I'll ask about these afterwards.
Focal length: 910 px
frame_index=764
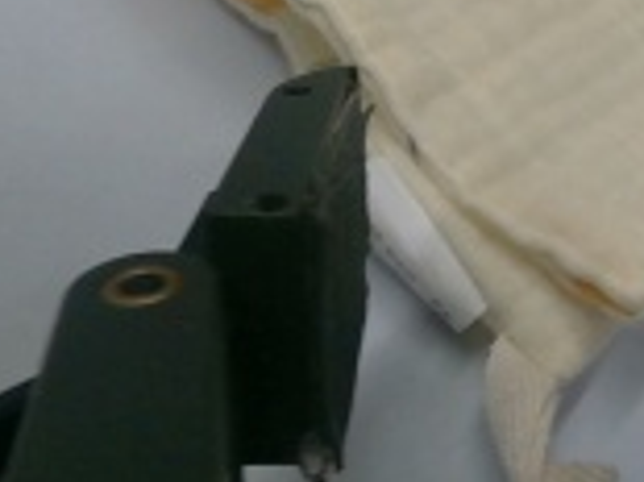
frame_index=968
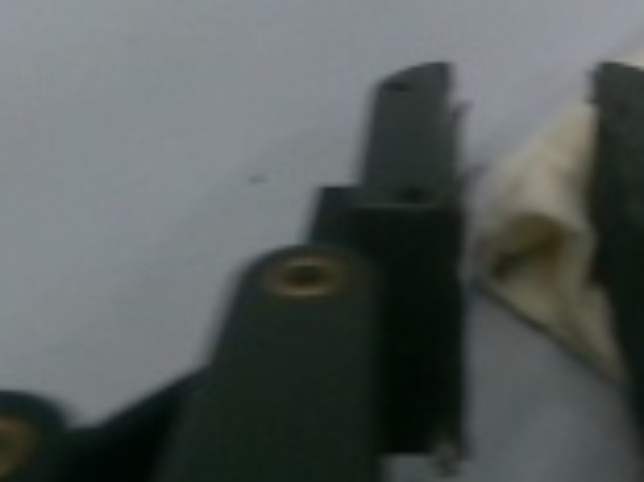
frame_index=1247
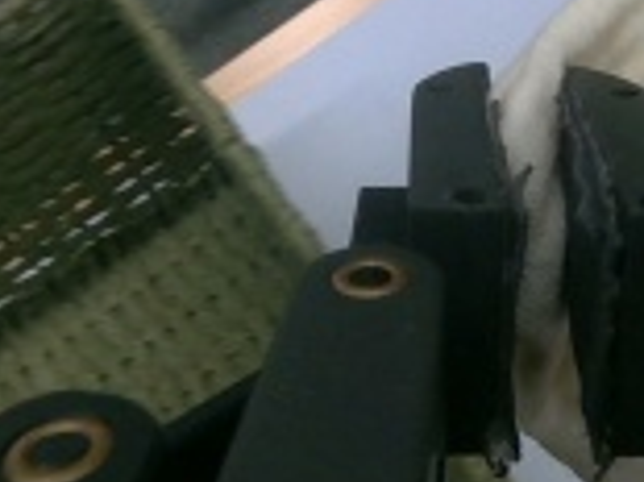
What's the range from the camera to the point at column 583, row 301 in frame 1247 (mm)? ~90 millimeters
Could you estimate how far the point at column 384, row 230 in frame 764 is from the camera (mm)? ~139 millimeters
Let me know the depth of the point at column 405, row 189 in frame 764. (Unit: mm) ~138 millimeters
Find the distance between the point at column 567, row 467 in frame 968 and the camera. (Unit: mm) ~99 millimeters
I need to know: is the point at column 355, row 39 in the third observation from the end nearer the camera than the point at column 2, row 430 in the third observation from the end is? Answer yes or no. no
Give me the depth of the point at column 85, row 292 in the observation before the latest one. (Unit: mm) ~114 millimeters
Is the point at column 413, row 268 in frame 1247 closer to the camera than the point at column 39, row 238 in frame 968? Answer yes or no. yes
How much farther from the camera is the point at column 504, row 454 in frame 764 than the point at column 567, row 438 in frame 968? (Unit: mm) 24 millimeters
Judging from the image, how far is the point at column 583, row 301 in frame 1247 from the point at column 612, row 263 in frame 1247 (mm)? ~11 millimeters
